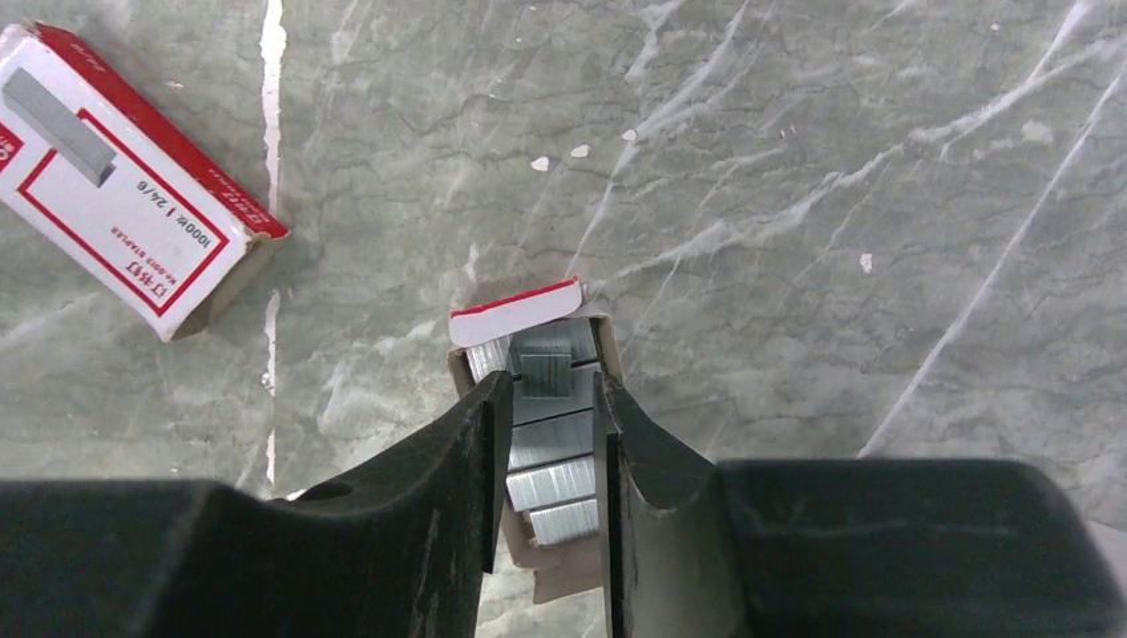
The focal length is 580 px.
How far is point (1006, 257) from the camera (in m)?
0.160
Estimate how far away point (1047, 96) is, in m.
0.150
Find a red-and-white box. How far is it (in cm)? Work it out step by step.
Location: (110, 182)
Edge pixels: (50, 238), (163, 116)
Apparent size = sqrt((163 - 50)^2 + (238 - 116)^2) = 166 px
Real size ≈ 3.9 cm
Distance from the camera = focal length * real size / apparent size = 580 * 3.9 / 166 = 13.6 cm
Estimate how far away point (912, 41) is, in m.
0.146
